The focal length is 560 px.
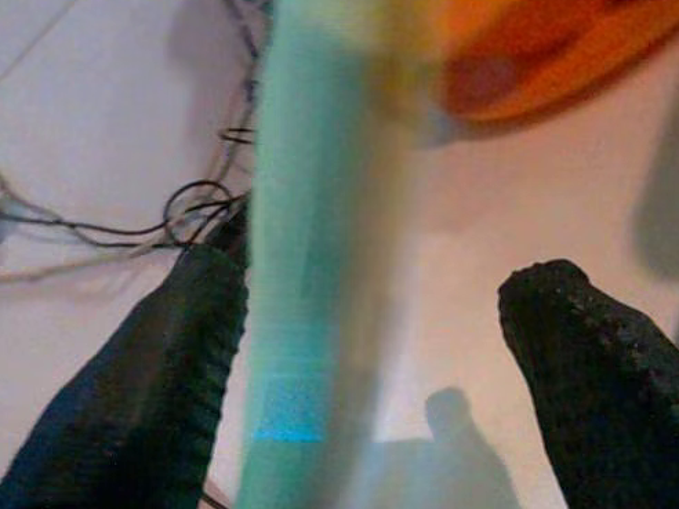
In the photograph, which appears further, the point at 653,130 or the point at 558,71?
the point at 558,71

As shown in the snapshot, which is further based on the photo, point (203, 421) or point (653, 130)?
point (653, 130)

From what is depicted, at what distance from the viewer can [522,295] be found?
0.312ft

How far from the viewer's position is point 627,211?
0.212m

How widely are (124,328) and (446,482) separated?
16.5 centimetres

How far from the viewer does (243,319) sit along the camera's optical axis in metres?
0.097

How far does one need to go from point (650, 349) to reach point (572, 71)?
26.0 centimetres

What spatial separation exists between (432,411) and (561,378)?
0.156 meters

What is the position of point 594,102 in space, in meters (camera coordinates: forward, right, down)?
(0.267, 0.125, -0.075)

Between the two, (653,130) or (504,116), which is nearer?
(653,130)

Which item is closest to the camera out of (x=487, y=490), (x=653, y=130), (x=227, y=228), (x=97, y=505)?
(x=97, y=505)

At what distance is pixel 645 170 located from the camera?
21.7cm

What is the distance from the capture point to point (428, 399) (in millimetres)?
236

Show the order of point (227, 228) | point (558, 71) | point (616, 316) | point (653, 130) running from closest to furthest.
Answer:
1. point (616, 316)
2. point (653, 130)
3. point (558, 71)
4. point (227, 228)

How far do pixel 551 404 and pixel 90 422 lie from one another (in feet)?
0.208

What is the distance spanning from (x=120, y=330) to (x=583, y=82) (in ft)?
0.889

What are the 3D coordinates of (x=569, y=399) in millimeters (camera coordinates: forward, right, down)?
(78, 32, 20)

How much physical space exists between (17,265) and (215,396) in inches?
24.46

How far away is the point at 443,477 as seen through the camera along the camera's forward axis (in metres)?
0.207

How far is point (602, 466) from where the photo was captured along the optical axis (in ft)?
0.230

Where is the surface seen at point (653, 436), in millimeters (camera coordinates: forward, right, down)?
(64, 36, 21)

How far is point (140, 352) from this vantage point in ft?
0.228

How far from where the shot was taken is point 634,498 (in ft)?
0.214
